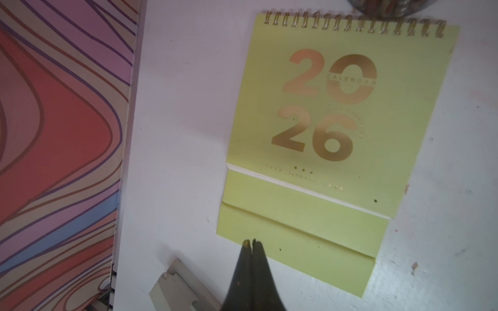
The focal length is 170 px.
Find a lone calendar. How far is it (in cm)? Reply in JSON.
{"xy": [323, 135], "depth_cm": 14.5}
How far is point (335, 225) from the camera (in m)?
0.157
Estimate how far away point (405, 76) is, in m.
0.128
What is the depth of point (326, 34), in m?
0.141
